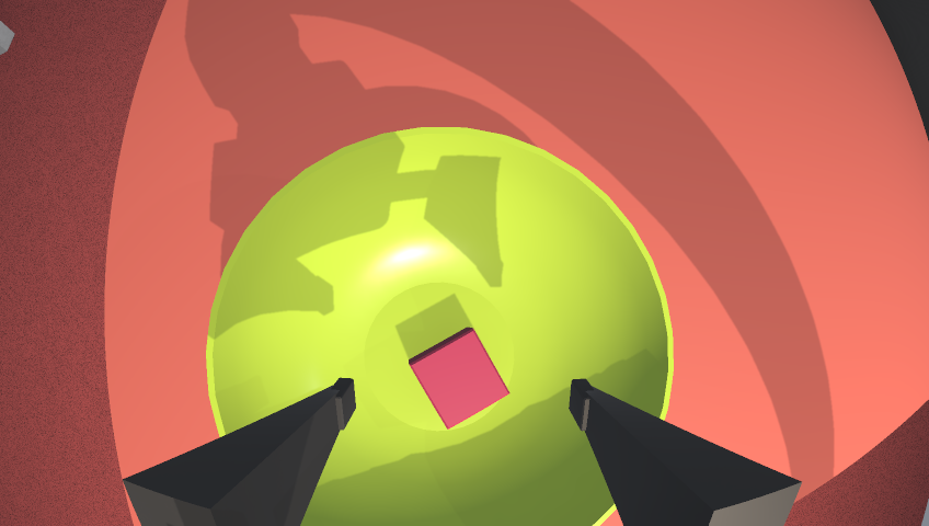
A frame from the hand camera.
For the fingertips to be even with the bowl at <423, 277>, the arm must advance 66 mm.
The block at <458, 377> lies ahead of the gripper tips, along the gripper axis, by 36 mm.
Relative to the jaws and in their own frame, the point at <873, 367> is 422 mm to the right, 72 mm down and 108 mm forward.
